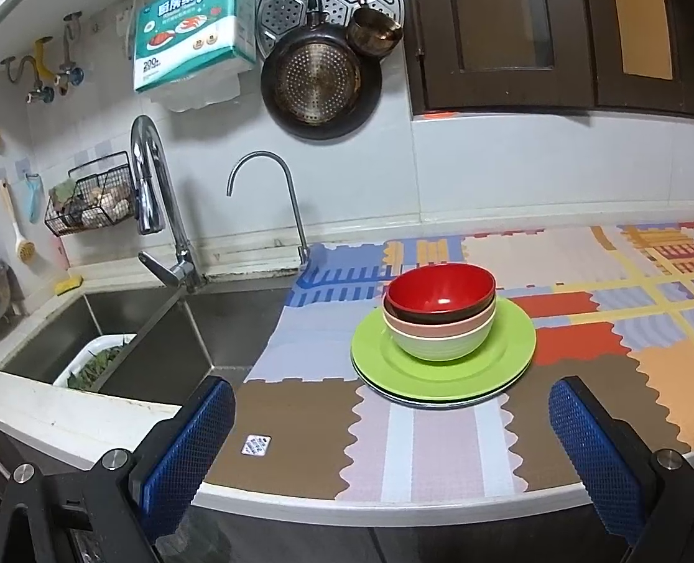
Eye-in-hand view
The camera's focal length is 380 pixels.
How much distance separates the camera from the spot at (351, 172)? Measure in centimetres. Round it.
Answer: Approx. 71 cm
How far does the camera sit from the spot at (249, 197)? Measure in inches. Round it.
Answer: Approx. 30 in
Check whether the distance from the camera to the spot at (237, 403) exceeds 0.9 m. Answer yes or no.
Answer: No
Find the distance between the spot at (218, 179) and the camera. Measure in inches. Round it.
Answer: Approx. 30 in
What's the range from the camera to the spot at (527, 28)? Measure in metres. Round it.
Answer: Approx. 0.56 m
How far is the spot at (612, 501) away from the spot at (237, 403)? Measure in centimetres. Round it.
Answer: Approx. 42 cm
